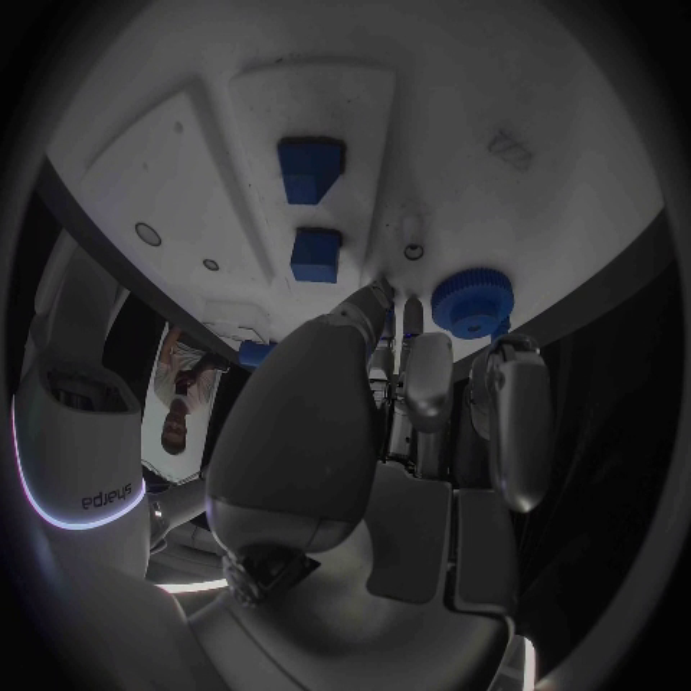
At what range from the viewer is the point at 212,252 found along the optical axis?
0.102m

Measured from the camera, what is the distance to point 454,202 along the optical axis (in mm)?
71

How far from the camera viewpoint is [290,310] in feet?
0.598

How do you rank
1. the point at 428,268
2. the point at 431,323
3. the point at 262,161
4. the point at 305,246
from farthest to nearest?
the point at 431,323 → the point at 428,268 → the point at 305,246 → the point at 262,161

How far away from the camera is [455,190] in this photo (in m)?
0.067

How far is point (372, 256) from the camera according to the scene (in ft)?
0.366

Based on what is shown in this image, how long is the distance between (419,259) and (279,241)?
0.261 feet

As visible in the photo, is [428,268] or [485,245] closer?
[485,245]

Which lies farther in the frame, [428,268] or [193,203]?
[428,268]

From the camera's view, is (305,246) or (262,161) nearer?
(262,161)

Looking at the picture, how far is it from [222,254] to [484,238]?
0.502 feet

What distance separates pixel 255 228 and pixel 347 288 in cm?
6.5

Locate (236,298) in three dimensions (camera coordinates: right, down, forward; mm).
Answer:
(-107, -37, 169)

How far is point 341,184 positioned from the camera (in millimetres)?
66

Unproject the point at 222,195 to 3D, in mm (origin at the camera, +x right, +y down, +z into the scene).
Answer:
(-57, -55, 68)

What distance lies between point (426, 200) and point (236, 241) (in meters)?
0.100

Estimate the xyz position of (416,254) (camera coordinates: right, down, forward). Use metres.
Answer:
(0.031, -0.034, 0.082)

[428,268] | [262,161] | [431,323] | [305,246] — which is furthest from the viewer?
[431,323]

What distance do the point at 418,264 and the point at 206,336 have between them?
0.376 m

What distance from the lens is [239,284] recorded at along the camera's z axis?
0.482 ft

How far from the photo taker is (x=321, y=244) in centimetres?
8.5

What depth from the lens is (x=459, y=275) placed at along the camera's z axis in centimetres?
10.8

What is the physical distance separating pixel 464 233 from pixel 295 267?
86mm
